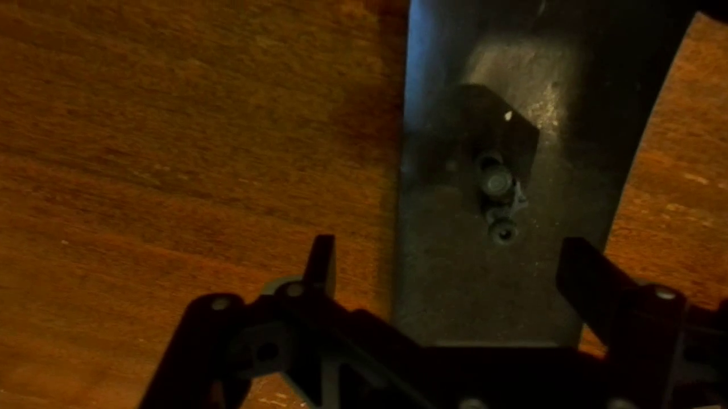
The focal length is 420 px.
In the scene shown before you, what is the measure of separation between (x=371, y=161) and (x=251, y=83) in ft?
0.221

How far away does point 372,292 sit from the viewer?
0.242 metres

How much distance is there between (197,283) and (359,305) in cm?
9.8

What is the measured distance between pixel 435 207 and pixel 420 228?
1.3 cm

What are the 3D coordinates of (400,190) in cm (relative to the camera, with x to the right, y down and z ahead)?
(1.6, -0.7, 19.6)

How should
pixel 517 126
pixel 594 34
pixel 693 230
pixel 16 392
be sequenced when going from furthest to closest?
pixel 16 392 → pixel 693 230 → pixel 517 126 → pixel 594 34

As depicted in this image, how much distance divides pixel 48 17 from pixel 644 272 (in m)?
0.319

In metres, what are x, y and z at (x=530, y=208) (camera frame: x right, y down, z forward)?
(0.079, 0.001, 0.201)

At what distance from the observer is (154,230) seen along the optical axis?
0.235 metres

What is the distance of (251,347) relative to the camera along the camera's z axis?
0.111 metres

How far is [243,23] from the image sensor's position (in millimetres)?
184

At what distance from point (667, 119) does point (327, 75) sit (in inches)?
6.09

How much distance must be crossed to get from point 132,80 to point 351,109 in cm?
10.5

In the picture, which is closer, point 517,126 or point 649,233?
point 517,126

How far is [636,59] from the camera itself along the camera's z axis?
0.529 feet

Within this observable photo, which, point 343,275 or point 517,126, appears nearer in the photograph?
point 517,126

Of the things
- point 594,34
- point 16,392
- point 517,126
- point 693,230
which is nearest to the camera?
point 594,34

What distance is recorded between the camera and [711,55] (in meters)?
0.175

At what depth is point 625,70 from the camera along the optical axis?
16.4cm

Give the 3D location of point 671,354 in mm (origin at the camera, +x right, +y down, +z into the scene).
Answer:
(62, 30, 85)

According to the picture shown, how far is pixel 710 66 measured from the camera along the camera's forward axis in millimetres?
177

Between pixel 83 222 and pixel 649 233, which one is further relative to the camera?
pixel 83 222

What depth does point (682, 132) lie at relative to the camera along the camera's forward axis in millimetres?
190
